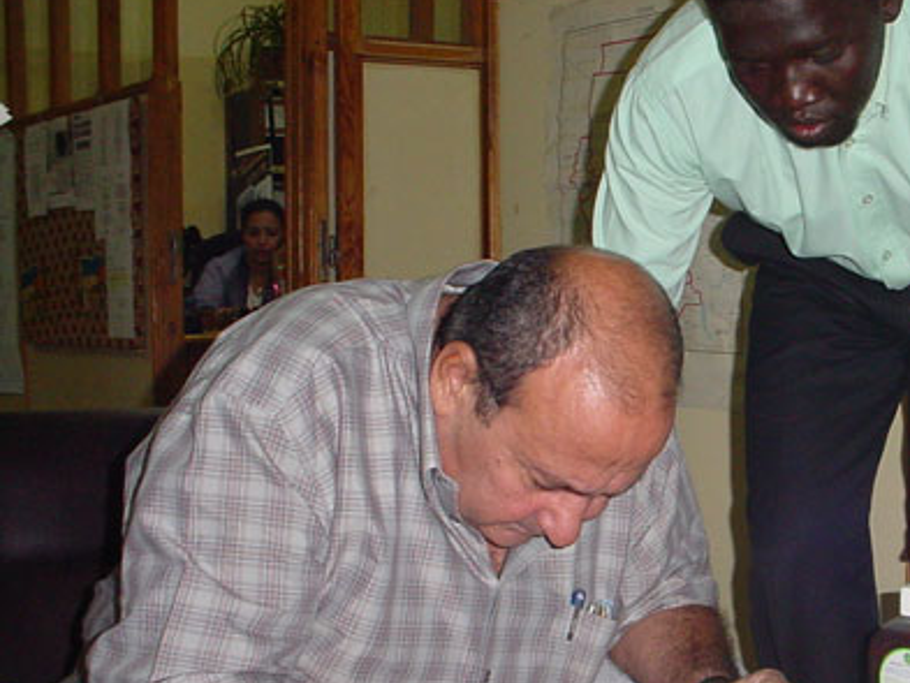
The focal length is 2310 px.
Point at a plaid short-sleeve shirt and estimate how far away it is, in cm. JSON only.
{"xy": [360, 552], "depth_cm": 230.6}
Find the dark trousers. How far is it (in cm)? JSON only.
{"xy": [839, 452], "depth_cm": 292.6}
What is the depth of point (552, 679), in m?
2.47
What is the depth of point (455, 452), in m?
2.28
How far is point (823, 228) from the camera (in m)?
2.78
